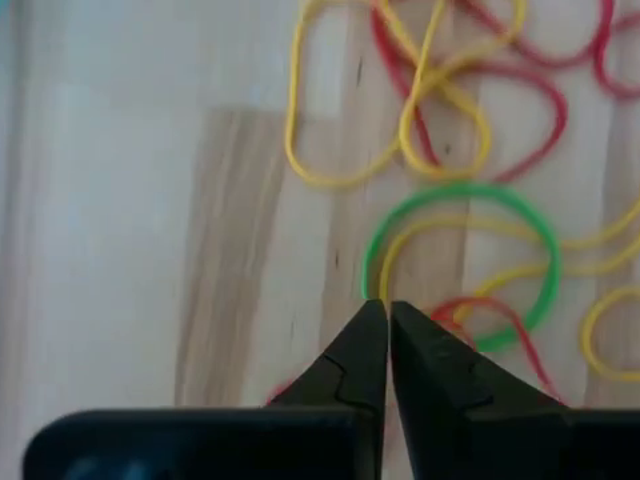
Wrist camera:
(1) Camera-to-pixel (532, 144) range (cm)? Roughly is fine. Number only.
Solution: 13
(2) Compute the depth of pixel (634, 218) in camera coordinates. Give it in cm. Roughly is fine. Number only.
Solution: 13
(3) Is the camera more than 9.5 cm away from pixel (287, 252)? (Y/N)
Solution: Y
